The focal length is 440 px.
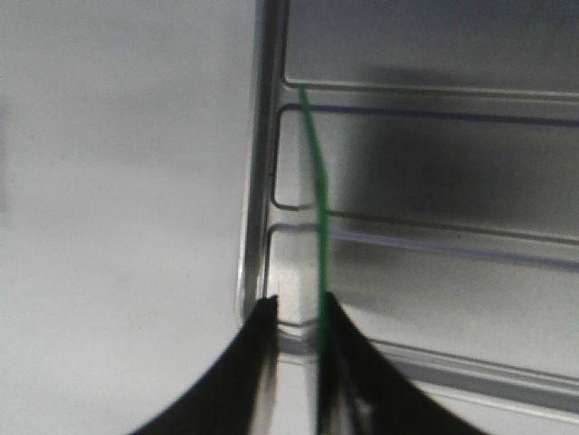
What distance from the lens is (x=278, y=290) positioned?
162mm

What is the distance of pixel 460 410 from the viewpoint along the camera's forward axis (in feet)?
0.500

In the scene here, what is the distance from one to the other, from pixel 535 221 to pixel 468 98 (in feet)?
0.143

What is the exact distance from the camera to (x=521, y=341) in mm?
143

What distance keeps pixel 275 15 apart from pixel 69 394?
175 millimetres

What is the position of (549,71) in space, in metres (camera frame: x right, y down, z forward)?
(0.077, -0.041, 0.134)

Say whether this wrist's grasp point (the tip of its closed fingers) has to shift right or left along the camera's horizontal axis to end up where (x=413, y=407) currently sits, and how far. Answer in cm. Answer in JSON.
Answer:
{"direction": "right", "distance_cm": 1.8}

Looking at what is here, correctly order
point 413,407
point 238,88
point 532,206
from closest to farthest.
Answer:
point 413,407
point 532,206
point 238,88

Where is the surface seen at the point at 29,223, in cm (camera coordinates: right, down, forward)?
(-11.1, 0.6, 18.8)

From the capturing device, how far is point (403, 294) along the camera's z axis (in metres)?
0.151

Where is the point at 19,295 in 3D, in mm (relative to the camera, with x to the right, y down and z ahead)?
(-118, 38, 193)

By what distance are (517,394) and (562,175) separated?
0.072 m

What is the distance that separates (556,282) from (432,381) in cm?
5.1

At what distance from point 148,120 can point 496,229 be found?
0.425 ft

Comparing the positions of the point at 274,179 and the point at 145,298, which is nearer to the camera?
the point at 274,179

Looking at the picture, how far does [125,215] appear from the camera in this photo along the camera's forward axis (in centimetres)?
17.7

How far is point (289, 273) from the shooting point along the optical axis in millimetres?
160

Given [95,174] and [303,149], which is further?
[95,174]

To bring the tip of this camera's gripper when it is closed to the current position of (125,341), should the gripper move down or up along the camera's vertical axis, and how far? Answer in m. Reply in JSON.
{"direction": "down", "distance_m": 0.022}

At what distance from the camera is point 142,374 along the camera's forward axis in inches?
7.14

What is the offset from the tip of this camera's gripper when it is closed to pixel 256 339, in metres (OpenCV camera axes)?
(-0.008, -0.005, -0.027)

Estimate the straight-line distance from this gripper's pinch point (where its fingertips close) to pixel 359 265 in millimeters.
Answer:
44

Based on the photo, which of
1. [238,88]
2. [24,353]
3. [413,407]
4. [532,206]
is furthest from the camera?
[24,353]

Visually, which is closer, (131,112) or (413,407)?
(413,407)

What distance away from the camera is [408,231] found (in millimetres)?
148

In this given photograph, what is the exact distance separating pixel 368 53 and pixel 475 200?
0.059 m

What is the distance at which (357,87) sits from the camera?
0.148m
